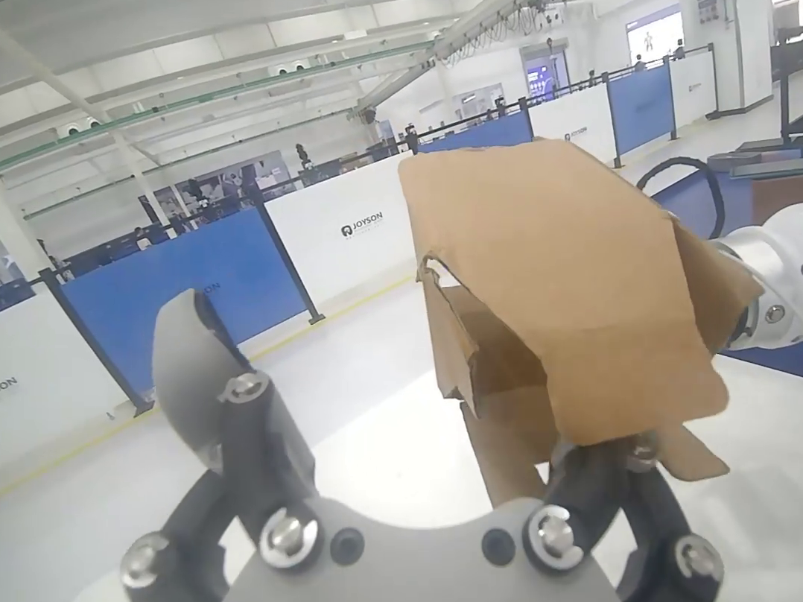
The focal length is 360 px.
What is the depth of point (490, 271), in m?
0.100
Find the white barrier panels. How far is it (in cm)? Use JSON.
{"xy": [321, 267], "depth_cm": 323.2}
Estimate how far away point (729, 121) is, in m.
4.489
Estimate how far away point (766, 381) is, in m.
0.456
